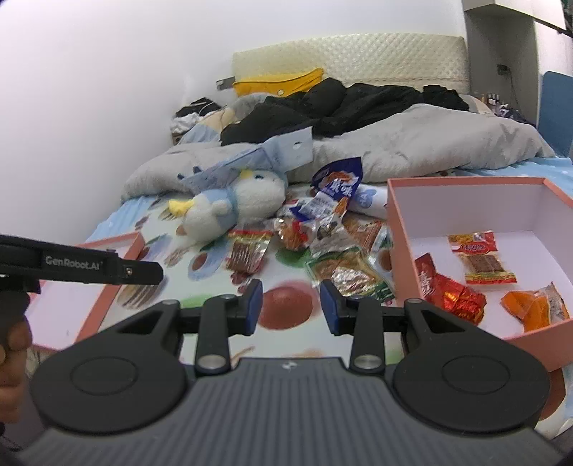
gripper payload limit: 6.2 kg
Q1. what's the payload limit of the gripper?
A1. 6.2 kg

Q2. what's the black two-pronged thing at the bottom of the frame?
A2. a robot gripper

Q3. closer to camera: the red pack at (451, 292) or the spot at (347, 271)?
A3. I'd say the red pack.

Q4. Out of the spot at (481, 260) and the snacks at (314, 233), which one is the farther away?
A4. That would be the snacks.

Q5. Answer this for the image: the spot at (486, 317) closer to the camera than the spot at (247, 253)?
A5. yep

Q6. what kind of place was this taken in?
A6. It looks like a bedroom, with a bed and a padded headboard at the back.

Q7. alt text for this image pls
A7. A black gripper faces a patterned surface scattered with snack-like packets, with an open box to the right and a bed behind.

